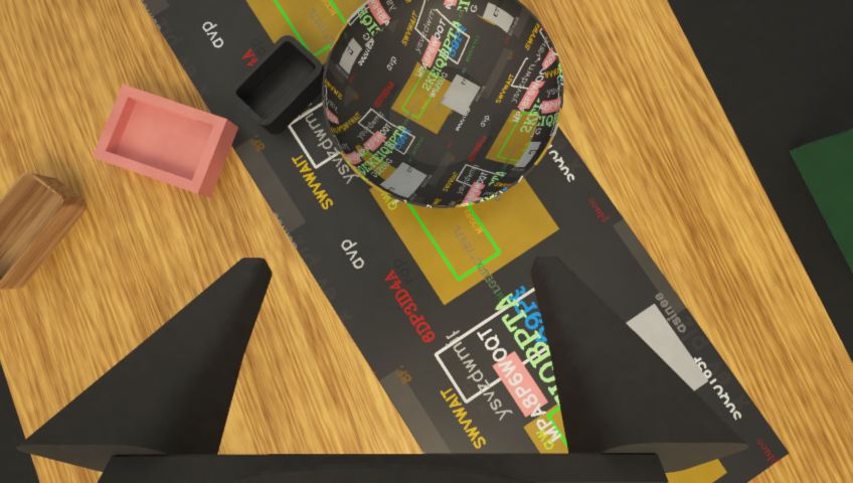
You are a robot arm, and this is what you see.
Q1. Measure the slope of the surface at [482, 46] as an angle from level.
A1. ~38°

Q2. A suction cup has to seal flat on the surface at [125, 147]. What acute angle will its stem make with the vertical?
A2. ~0°

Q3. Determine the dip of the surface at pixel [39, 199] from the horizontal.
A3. ~1°

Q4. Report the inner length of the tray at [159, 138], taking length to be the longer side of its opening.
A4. ~7.6 cm

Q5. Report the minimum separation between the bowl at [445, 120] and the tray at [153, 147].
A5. ~9.3 cm

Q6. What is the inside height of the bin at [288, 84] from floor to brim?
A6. ~1.5 cm

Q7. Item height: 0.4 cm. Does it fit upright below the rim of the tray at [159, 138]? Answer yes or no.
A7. Yes

